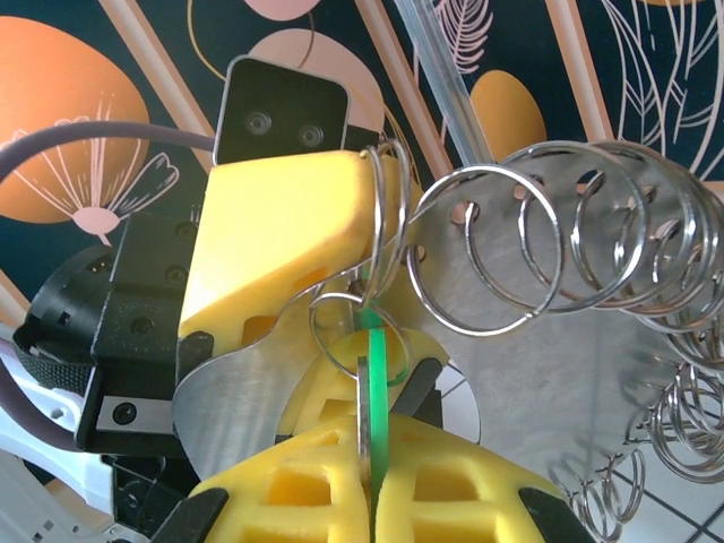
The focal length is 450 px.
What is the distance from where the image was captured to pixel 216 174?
8.3 centimetres

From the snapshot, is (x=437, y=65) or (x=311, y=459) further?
(x=437, y=65)

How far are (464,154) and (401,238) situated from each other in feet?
2.711

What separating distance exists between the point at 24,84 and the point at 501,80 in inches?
26.80

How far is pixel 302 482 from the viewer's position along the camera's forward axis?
0.071 meters

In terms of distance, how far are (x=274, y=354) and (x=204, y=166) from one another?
0.675 meters

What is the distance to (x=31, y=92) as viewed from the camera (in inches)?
23.13

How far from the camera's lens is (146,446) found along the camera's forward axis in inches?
4.72

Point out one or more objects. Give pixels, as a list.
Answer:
- key [375, 407]

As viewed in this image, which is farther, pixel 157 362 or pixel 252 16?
pixel 252 16

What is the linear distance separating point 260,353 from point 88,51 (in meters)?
0.712

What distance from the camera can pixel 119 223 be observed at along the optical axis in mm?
656

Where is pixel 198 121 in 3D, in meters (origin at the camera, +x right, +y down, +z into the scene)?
(-0.247, -0.234, 0.672)

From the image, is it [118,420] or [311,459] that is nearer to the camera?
[311,459]

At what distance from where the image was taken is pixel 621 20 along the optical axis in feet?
1.642

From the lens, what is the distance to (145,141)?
0.649 m

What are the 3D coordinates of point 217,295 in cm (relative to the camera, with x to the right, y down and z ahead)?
(-2.3, 0.3, 7.1)

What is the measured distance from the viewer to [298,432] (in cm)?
9.2
